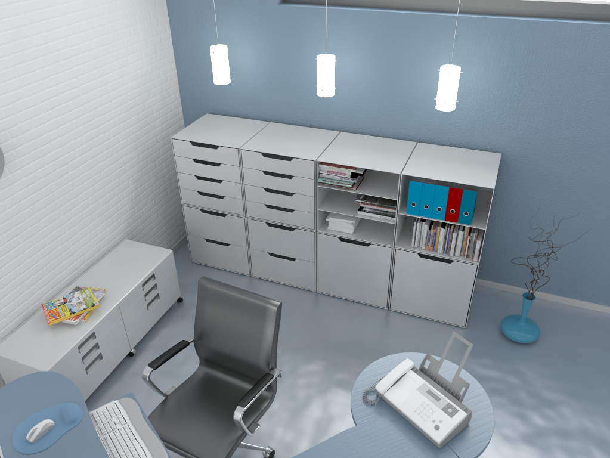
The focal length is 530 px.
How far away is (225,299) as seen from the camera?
2.74 m

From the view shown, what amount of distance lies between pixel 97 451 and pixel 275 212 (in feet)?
6.94

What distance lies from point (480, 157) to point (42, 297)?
3.00 meters

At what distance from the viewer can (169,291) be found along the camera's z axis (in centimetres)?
391

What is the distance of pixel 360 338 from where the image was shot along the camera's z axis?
374 cm

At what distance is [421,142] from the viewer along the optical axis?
12.4 feet

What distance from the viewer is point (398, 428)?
7.33ft

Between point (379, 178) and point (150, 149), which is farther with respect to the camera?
point (150, 149)

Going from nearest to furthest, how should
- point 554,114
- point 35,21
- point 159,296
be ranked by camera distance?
1. point 35,21
2. point 554,114
3. point 159,296

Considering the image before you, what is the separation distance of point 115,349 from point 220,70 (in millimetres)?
2029

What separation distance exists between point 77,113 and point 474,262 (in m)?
2.74

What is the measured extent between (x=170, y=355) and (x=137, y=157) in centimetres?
183

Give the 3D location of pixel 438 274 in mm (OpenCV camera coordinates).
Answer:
(921, 315, 3645)

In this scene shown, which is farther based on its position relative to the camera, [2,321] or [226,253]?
[226,253]

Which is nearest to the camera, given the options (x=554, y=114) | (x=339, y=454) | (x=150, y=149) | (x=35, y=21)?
(x=339, y=454)

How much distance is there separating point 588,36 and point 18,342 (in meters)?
3.77

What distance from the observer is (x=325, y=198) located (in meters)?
3.87

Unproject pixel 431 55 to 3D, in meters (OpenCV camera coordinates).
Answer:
(0.83, -1.14, 3.45)

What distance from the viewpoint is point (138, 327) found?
363cm

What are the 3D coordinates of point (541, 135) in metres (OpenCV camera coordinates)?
(1.54, -0.61, 3.46)

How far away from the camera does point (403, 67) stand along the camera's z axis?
11.7ft

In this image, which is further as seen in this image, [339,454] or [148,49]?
[148,49]

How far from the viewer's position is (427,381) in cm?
235
